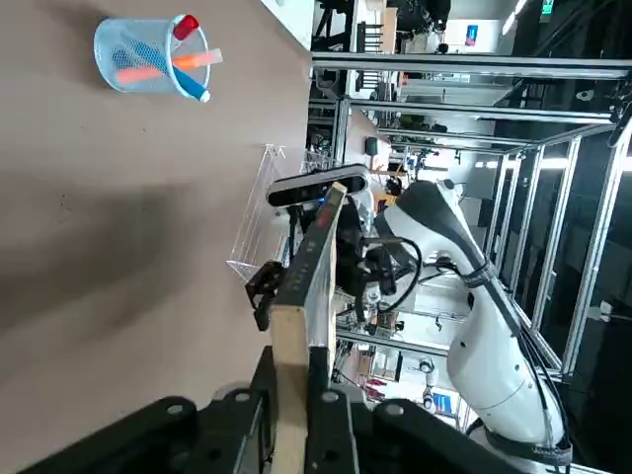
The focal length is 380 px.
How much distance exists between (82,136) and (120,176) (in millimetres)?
74

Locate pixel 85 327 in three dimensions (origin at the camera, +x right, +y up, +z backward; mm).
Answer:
(-291, -106, -476)

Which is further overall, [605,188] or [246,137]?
[605,188]

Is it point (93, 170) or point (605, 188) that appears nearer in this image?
point (93, 170)

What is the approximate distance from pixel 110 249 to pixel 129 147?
0.137 metres

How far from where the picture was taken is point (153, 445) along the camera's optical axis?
0.308 ft

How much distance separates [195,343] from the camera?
2.440 feet

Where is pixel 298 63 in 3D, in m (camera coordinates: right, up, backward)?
(-0.054, 0.509, -1.085)

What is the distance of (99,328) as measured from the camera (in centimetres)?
49.8

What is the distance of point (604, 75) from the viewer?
3.145 feet

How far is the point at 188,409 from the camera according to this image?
10.4cm

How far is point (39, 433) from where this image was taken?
0.435 meters

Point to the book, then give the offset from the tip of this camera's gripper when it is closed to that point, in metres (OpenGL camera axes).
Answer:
(301, 325), offset (0.003, 0.025, 0.039)

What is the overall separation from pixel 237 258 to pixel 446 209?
1.672 ft

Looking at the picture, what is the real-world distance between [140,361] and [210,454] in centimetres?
59.0

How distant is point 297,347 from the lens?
120 millimetres

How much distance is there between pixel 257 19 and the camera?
80.1 cm

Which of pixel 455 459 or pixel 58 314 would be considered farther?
pixel 58 314
